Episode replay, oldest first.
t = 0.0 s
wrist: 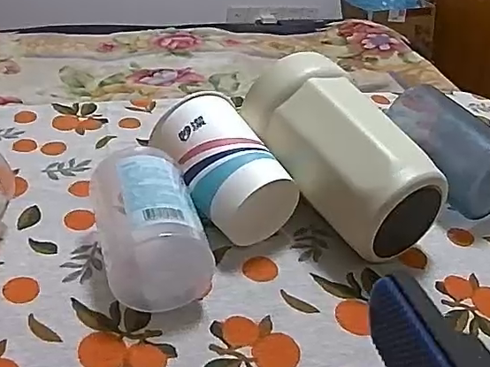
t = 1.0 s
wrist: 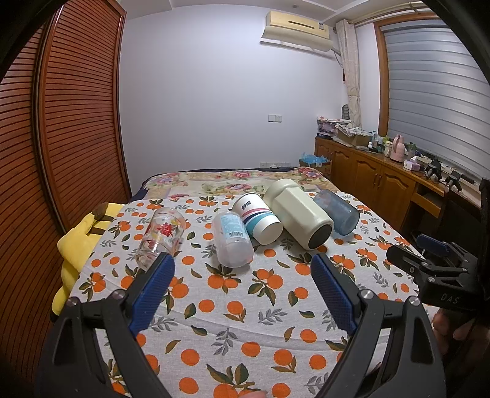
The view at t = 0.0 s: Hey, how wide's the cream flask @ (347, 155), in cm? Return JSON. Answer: {"answer_cm": 7.1}
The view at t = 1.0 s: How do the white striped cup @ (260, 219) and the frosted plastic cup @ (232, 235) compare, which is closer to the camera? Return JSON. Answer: {"answer": "frosted plastic cup"}
